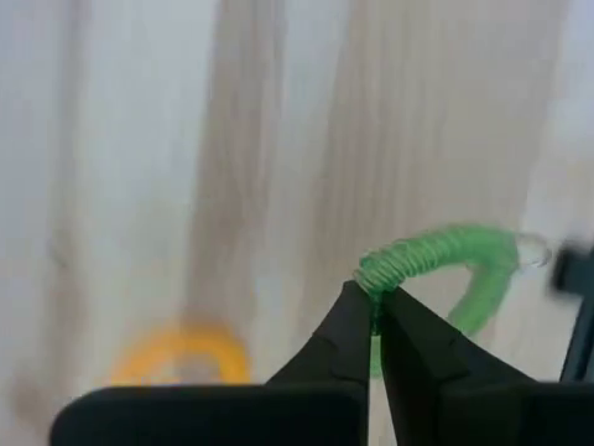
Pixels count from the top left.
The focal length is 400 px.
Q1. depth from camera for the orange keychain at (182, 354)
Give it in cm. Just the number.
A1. 16.2

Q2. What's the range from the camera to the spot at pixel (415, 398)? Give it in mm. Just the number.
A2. 68

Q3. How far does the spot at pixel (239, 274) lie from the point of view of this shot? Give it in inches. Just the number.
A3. 6.3

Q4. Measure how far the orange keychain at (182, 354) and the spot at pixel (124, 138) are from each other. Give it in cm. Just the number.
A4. 8.5

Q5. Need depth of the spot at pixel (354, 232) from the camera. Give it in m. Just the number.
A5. 0.163

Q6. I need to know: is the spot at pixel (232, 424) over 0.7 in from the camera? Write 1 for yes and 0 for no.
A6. 1

